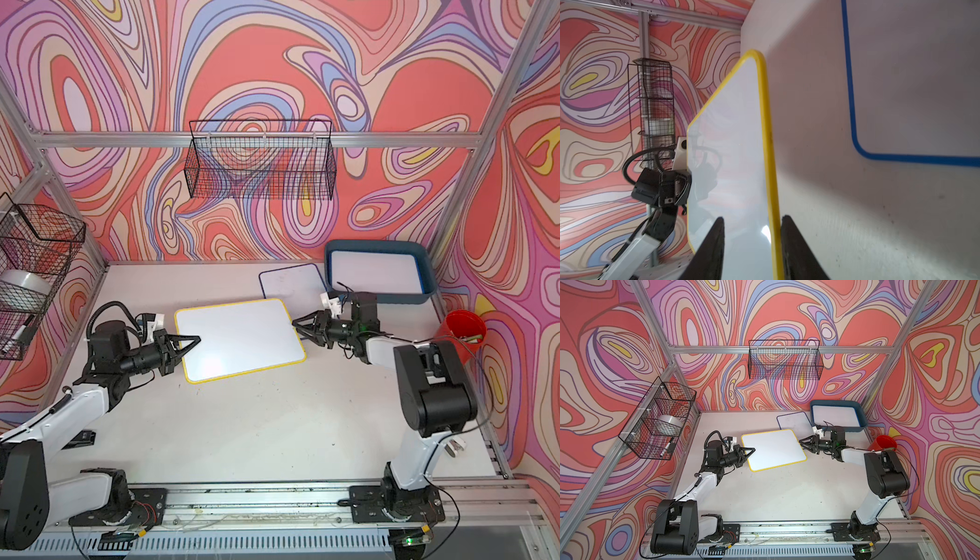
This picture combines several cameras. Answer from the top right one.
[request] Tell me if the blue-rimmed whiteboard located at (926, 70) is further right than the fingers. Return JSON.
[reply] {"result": true}
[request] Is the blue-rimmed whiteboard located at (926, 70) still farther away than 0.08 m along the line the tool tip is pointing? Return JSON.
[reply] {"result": false}
